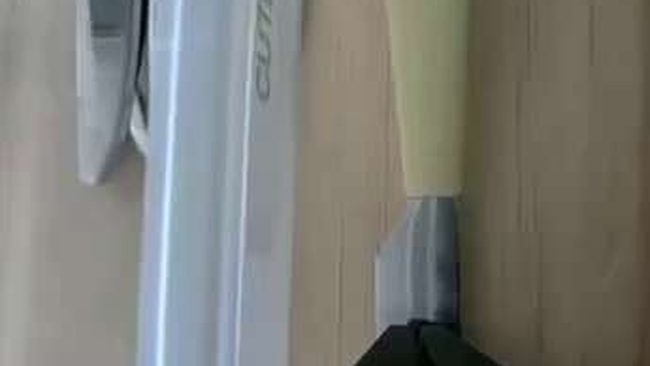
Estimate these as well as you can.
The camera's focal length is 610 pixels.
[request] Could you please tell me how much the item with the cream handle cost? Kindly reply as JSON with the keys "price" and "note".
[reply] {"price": null, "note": "The price can't be told from the photo."}
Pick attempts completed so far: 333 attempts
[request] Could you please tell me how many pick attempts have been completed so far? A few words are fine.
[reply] 333 attempts
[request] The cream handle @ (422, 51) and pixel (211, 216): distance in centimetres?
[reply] 5.1 centimetres
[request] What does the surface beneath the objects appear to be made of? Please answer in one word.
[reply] Wood
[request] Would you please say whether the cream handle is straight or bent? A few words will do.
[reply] It is straight.
